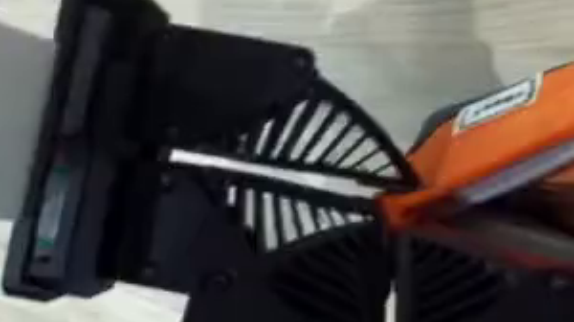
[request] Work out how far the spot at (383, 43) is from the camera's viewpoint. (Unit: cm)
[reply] 36 cm from the camera.
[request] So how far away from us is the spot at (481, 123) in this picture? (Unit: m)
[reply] Around 0.25 m.
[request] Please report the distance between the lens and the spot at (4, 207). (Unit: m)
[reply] The camera is 0.22 m from the spot at (4, 207).
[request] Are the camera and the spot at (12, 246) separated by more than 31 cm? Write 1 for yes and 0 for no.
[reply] 0
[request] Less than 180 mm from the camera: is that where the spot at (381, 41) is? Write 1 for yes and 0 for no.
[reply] 0
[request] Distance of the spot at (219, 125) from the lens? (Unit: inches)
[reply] That's 9 in.
